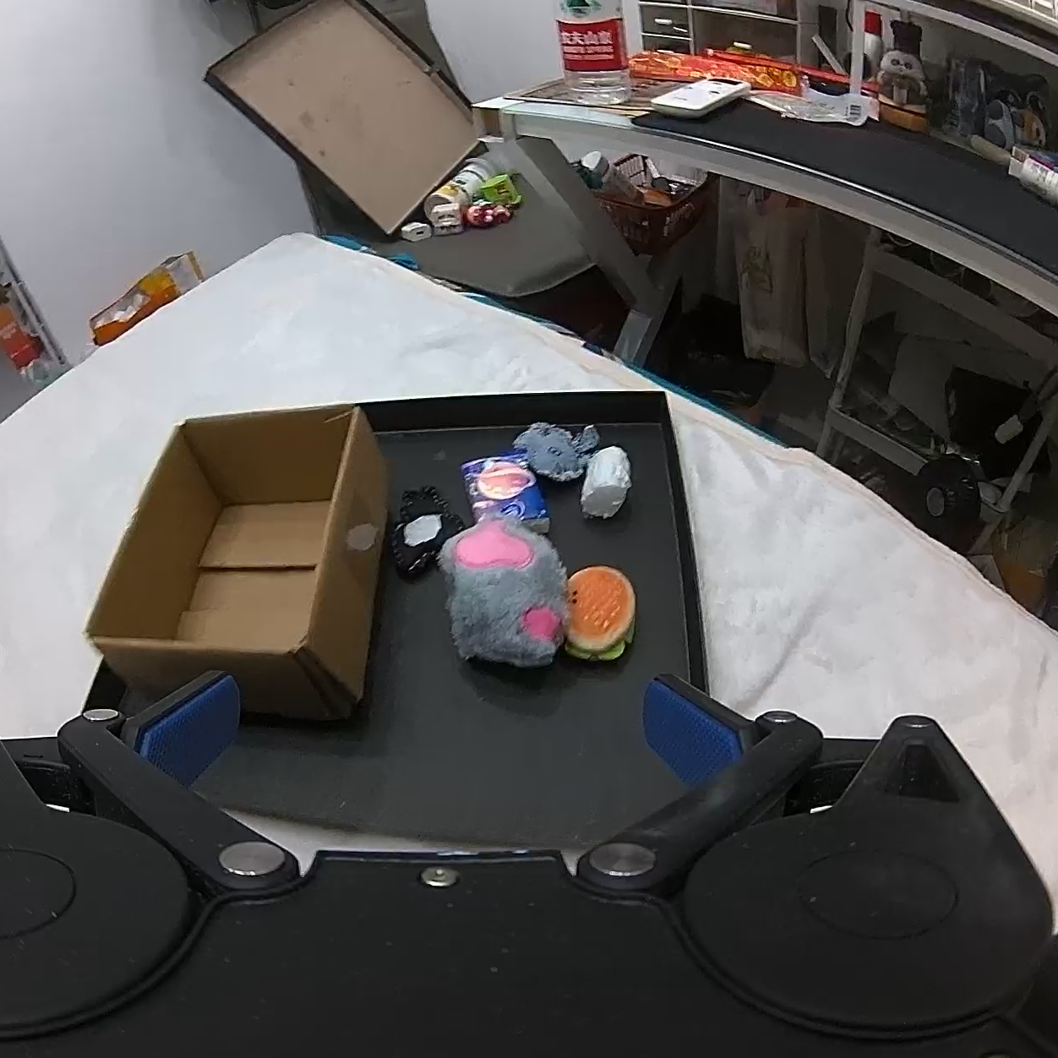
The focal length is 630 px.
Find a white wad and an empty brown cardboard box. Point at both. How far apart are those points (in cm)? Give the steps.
White wad: pixel (607, 482), depth ≈ 42.9 cm
Empty brown cardboard box: pixel (254, 560), depth ≈ 47.6 cm
Offset across the image ≈ 26.7 cm
Depth offset = 47.6 − 42.9 = 4.7 cm
Distance = √(offset across the image² + depth offset²) = √(26.7² + 4.7²) = 27.1 cm
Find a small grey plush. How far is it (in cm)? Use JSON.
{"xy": [554, 448], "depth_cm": 48.1}
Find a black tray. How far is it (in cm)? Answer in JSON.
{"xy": [474, 763], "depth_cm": 35.8}
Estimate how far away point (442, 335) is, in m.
0.633
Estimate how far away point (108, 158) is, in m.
1.341
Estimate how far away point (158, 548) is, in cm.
42.5
